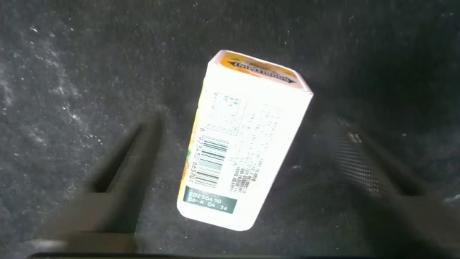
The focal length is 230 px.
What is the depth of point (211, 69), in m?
0.085
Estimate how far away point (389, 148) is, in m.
0.134
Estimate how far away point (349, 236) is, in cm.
16.5
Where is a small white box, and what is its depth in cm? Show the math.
Pixel: (244, 140)
Edges: (191, 129), (285, 154)
Size in pixels = √((285 - 191)² + (154 - 129)²) = 97 px
Physical size ≈ 4.1 cm
Distance from the camera = focal length · physical size / size in pixels = 230 · 4.1 / 97 = 9.7 cm
